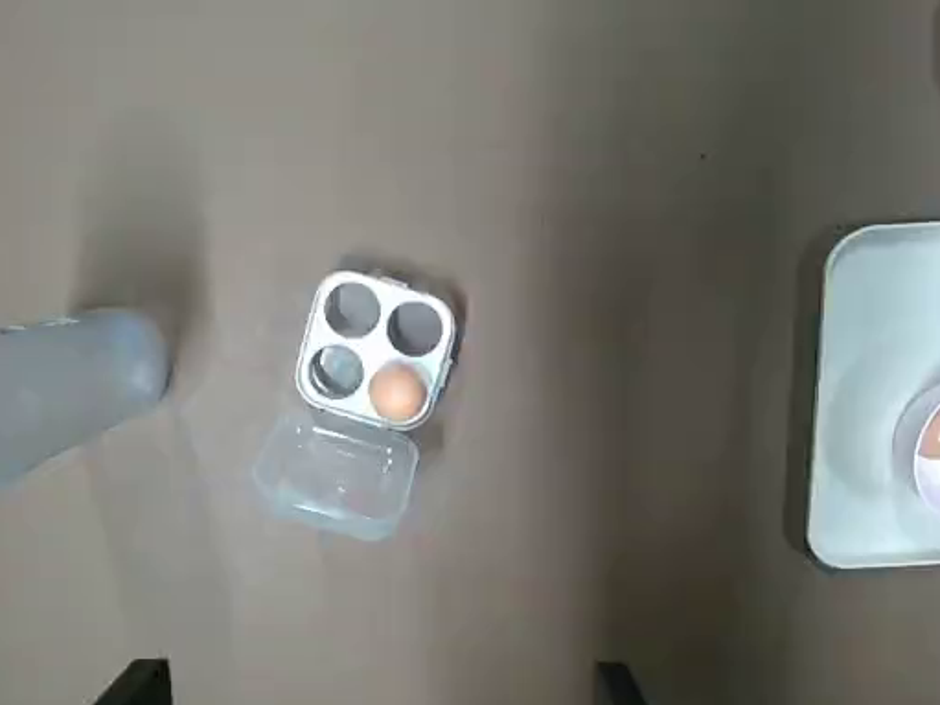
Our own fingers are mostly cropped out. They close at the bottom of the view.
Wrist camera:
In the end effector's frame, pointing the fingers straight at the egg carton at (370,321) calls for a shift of 0.038 meters left and 0.091 meters up.
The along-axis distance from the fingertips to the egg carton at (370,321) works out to 0.387 meters.
